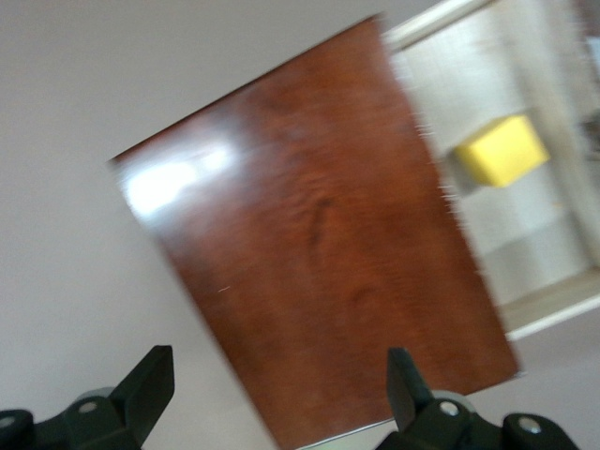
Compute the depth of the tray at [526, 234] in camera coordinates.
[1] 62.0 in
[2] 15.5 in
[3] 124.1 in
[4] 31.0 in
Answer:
2
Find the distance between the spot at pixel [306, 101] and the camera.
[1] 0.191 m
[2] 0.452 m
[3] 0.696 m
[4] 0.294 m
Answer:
4
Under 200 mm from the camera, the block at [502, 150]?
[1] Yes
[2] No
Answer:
2
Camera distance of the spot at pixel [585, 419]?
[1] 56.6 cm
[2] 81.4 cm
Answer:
1
